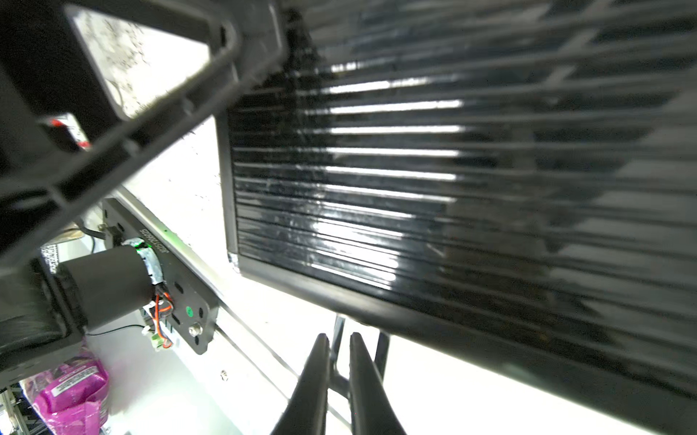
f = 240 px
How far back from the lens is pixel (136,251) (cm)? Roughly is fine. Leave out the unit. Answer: 24
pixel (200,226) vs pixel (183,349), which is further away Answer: pixel (183,349)
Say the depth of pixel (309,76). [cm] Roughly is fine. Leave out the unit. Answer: 7
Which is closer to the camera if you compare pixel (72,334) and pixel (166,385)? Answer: pixel (72,334)
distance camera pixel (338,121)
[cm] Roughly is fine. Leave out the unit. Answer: 7
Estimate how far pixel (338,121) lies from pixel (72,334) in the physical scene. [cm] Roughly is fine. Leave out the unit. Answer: 27
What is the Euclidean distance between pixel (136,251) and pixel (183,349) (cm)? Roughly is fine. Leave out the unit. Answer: 11
